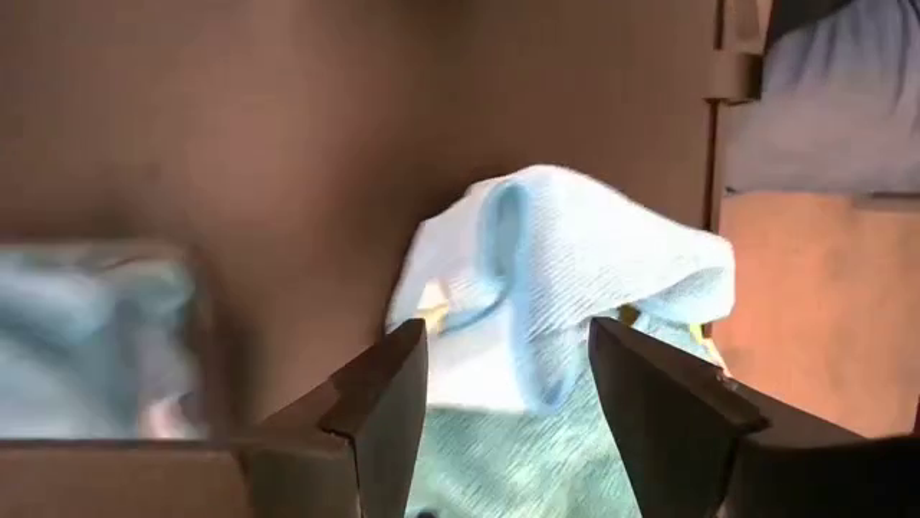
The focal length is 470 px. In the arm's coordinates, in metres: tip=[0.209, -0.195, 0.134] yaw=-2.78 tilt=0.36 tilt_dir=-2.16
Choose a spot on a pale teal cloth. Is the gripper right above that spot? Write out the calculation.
Pale teal cloth: pixel (554, 281)
Spot straight below the gripper: (434, 288)
Error right in the image ≈ 0.041 m
Error up in the image ≈ 0.004 m
Image right, in the arm's axes = (cos(yaw), sin(yaw)) = (cos(-2.78), sin(-2.78)) = (-0.935, -0.354)
Image up, in the arm's axes = (-sin(yaw), cos(yaw)) = (0.354, -0.935)
Move = error right * image right + error up * image up = 0.041 * (-0.935, -0.354) + 0.004 * (0.354, -0.935) = (-0.037, -0.018) m
Goal = tip + move = (0.209, -0.195) + (-0.037, -0.018) = (0.172, -0.213) m
Distance to move = sqrt((-0.037)^2 + (-0.018)^2) = 0.041 m
Lined up (within 0.02 m)? 0.041 >= 0.02, so no
